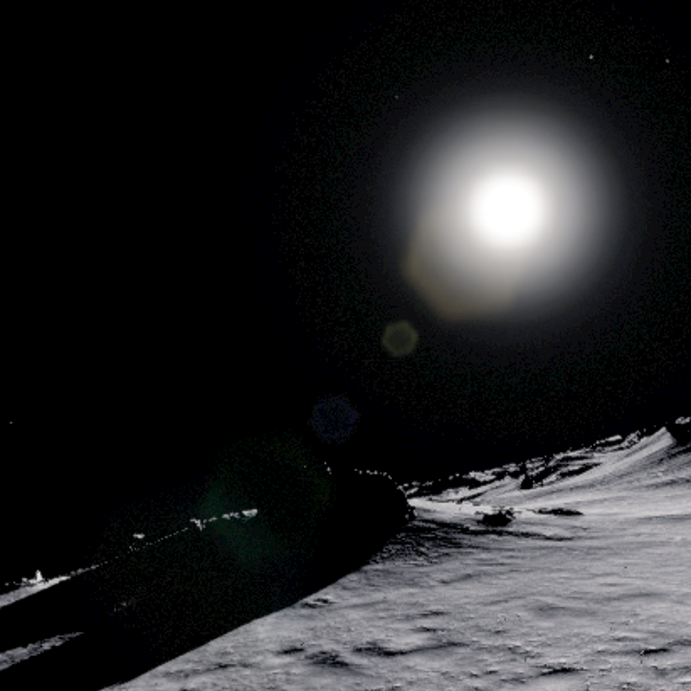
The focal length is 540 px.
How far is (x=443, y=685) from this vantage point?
22.1 ft

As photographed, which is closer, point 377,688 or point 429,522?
point 377,688

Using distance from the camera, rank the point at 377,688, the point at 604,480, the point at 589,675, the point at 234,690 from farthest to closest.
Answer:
the point at 604,480
the point at 234,690
the point at 377,688
the point at 589,675

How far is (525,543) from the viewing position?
1721 cm

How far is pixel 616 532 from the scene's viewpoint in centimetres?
1781

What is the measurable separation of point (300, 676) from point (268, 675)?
0.66m

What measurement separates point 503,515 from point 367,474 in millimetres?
5967

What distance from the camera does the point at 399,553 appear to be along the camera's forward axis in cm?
1788

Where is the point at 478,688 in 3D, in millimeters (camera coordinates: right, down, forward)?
(1682, 4354, 6420)

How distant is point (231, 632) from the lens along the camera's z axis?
11613 mm

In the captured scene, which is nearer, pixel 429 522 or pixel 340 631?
pixel 340 631

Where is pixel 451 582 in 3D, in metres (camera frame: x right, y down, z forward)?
(2.69, 6.04, 13.01)

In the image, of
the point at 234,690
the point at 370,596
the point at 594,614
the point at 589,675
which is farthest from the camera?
the point at 370,596

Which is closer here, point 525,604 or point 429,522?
point 525,604

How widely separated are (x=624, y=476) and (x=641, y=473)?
192cm

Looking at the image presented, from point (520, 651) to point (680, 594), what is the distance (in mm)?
3739

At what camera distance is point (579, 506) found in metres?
32.7

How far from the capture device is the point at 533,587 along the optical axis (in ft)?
36.6

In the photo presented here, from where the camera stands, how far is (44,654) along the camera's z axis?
44.6ft

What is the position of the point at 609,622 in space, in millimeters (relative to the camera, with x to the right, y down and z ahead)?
(4211, 4470, 8084)

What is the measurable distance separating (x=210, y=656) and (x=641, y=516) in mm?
19729

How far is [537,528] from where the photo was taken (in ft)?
65.4

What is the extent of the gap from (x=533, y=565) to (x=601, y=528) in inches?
298
